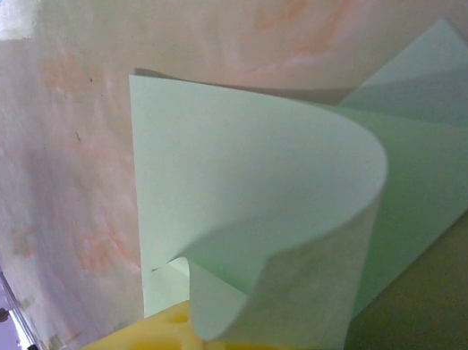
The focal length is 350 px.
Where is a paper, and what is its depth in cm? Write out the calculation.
Location: (259, 187)
Opposite edges: (223, 338), (263, 96)
Apparent size = √((263 - 223)² + (338 - 96)²) = 245 px
Physical size ≈ 4.9 cm
Distance = focal length · physical size / apparent size = 350 · 4.9 / 245 = 7.0 cm
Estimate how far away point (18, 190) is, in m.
0.274
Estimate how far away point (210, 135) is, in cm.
7.6
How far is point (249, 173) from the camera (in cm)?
7.0
